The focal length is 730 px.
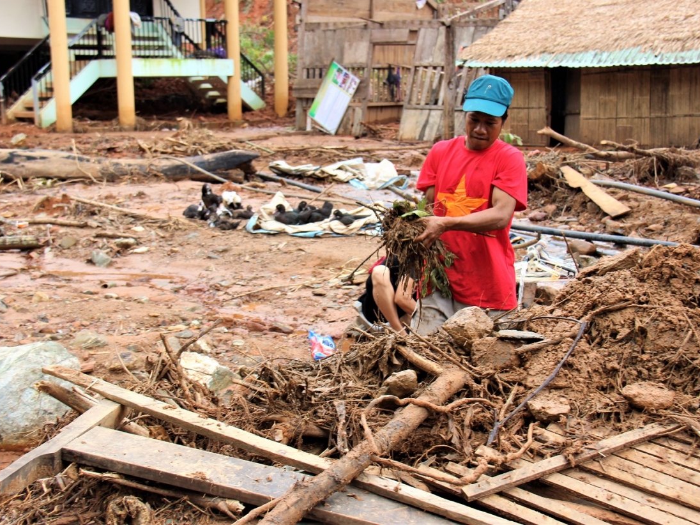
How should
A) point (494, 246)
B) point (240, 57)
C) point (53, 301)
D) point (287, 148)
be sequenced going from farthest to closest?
point (240, 57) → point (287, 148) → point (53, 301) → point (494, 246)

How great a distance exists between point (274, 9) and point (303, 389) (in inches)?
760

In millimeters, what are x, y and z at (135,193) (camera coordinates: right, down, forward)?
(-3148, -1006, 10802)

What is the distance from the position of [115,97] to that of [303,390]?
2026 cm

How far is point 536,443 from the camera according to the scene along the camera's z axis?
2712 millimetres

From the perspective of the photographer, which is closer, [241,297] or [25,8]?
[241,297]

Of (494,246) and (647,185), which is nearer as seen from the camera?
(494,246)

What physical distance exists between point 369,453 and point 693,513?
109 centimetres

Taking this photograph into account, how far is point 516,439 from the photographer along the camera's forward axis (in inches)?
108

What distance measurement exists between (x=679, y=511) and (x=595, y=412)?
55 centimetres

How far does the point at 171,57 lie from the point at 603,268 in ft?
59.9

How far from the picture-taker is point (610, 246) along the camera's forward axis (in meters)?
7.41

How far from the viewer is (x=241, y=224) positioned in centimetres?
927

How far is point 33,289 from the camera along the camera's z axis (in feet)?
21.0

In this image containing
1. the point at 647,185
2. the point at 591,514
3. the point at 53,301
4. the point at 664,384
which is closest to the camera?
the point at 591,514

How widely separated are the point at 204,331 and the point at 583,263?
3804mm

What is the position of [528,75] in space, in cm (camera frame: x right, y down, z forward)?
(399, -419, 1632)

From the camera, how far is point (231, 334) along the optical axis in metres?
5.34

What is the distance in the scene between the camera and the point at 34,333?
502 centimetres

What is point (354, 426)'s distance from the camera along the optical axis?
2.81 metres

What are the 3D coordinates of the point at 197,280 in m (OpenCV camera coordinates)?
(-1.49, 0.18, 7.17)

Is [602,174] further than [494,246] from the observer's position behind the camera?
Yes

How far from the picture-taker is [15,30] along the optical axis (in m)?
18.9
